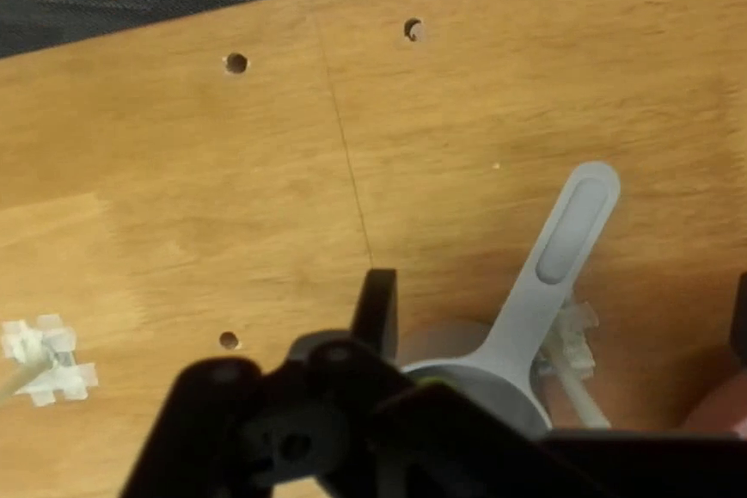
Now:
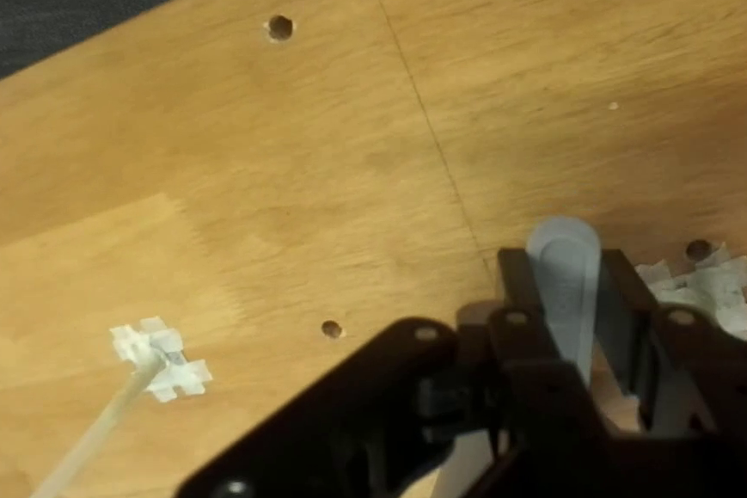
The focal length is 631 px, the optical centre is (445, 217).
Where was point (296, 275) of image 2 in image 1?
[206, 284]
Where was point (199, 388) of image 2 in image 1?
[82, 393]
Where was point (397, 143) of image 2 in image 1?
[318, 173]
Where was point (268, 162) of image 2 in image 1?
[201, 176]
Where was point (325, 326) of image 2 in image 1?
[223, 337]
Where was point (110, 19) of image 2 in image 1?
hidden
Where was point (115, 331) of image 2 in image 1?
[7, 326]
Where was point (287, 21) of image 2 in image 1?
[243, 59]
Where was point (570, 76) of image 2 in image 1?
[466, 137]
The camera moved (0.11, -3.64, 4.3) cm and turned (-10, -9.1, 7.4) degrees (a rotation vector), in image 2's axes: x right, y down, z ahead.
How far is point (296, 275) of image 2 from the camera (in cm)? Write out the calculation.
Match in image 1: (206, 284)
Lens distortion: small
With the camera's turn undone = (206, 284) rotated by (10, 9.1, -7.4) degrees = (319, 196)
Shift in y = 196 − 275 = -79 px
Pixels from centre = 196 − 217 = -21 px
Depth = (focal length × move down − pixels from centre × move ahead) ÷ shift = (631 × (-3.64) − (-21) × 4.3) ÷ (-79) = (-2296.84 − (-90.3)) ÷ (-79) = -2206.54 ÷ (-79) = 27.9 cm
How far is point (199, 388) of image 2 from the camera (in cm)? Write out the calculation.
Match in image 1: (82, 393)
Lens distortion: small
With the camera's turn undone = (82, 393) rotated by (10, 9.1, -7.4) degrees = (231, 305)
Shift in y = 305 − 388 = -83 px
Pixels from centre = 305 − 217 = 88 px
Depth = (focal length × move down − pixels from centre × move ahead) ÷ shift = (631 × (-3.64) − 88 × 4.3) ÷ (-83) = (-2296.84 − 378.4) ÷ (-83) = -2675.24 ÷ (-83) = 32.2 cm
